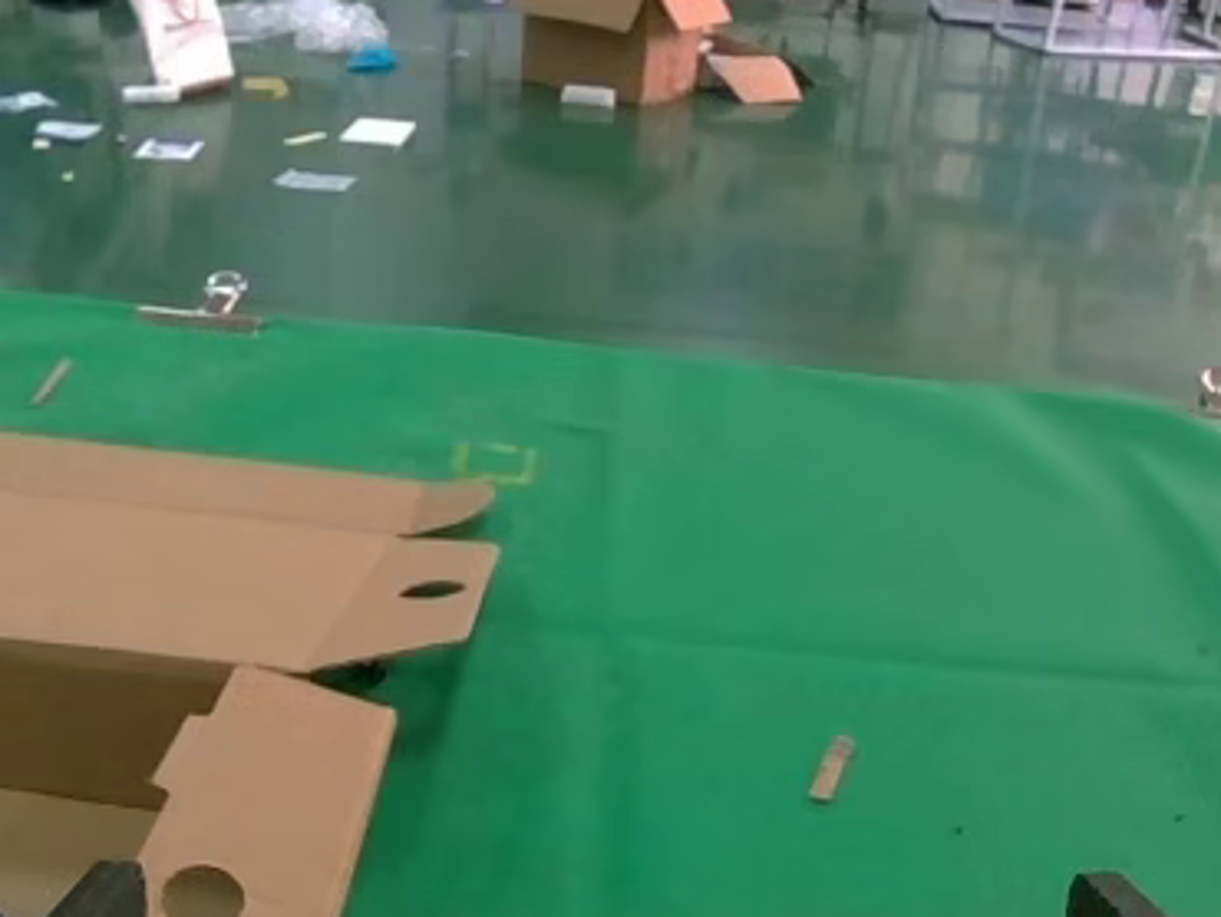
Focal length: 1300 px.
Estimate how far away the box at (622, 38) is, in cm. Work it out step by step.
Physical size: about 55.9 cm
Edges: (526, 31), (701, 44)
Size in pixels = sqrt((701 - 526)^2 + (44 - 31)^2) = 175 px
Distance = focal length * physical size / size in pixels = 1300 * 55.9 / 175 = 415.3 cm
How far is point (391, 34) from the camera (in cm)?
462.9
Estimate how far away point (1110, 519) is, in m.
0.605
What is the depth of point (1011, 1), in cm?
523.9
